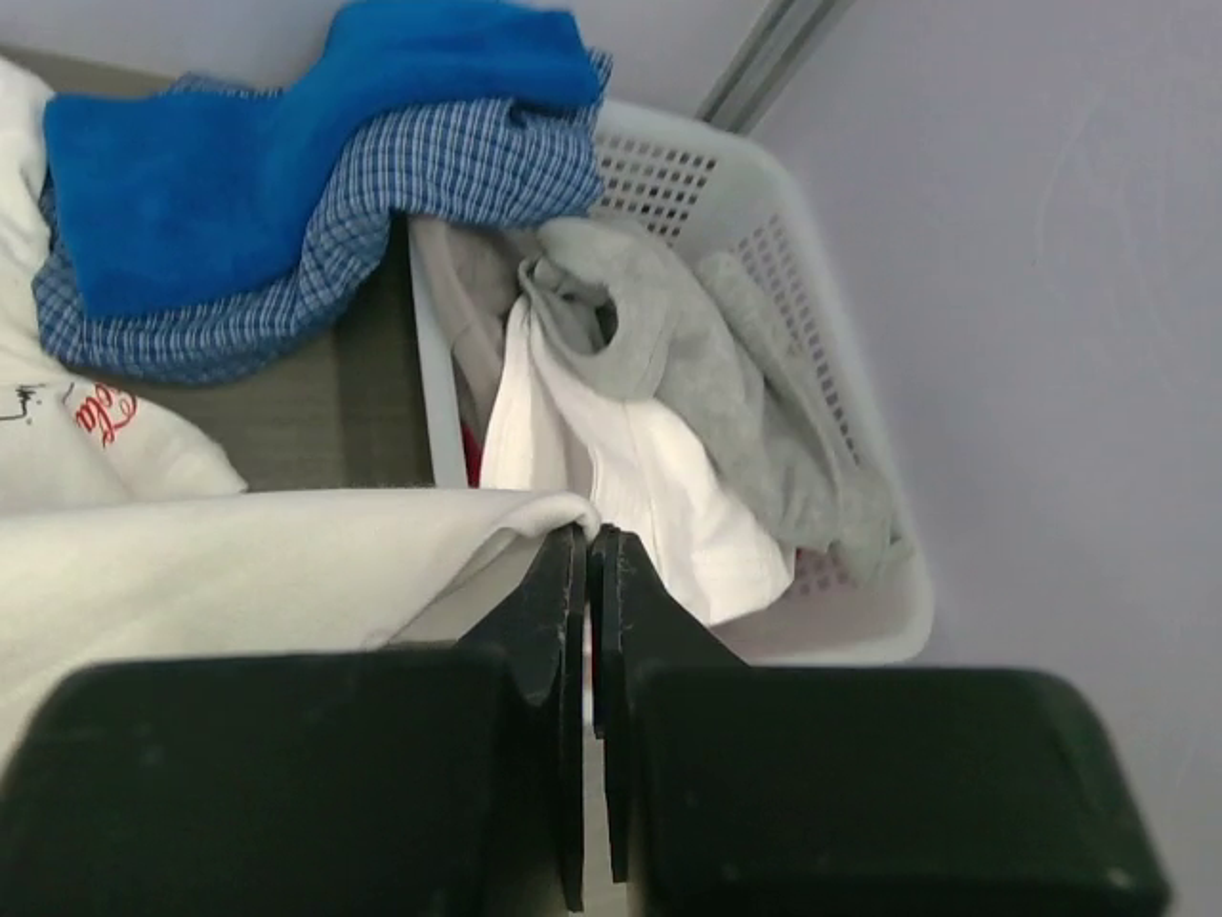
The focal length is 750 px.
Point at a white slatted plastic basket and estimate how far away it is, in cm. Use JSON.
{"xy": [701, 186], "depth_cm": 51.6}
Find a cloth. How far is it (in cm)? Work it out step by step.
Position in the image: (188, 191)
Opposite edges: (60, 222), (586, 57)
Size in pixels = sqrt((586 - 60)**2 + (222 - 57)**2) = 551 px
Actual size ~ 26.5 cm
Depth = focal length * actual size / size in pixels = 750 * 26.5 / 551 = 36.1 cm
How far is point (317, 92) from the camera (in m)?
0.356
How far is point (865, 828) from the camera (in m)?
0.030
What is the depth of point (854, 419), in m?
0.450
